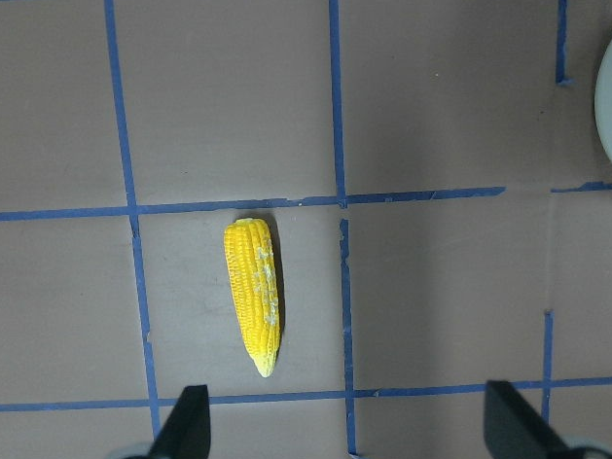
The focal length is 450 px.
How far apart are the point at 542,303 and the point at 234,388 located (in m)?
0.384

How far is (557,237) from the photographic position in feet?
1.692

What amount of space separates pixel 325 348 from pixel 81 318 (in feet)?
0.967

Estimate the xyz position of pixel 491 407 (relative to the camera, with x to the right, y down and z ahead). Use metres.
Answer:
(0.057, 0.055, 0.139)

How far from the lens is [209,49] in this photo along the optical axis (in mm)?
485

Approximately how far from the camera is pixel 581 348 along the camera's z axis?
53.8 cm

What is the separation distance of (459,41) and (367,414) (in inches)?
17.61

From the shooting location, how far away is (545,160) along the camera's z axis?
1.645 ft

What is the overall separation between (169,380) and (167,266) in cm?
14.4

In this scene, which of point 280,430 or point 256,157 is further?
point 280,430

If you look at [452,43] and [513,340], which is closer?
[452,43]

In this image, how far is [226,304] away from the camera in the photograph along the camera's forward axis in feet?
1.756

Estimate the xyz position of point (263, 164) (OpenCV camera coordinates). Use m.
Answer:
(-0.048, -0.073, 0.506)

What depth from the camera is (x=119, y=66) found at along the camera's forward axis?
48.9 centimetres

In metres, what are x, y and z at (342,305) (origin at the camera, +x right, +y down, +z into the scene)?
(0.044, 0.091, 0.534)

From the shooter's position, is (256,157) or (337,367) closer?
(256,157)

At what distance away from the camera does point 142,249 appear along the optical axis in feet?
1.721

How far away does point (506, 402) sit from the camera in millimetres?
129

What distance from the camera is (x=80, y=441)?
1.865 feet

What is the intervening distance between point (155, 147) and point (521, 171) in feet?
1.348

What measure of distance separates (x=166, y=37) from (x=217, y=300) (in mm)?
299
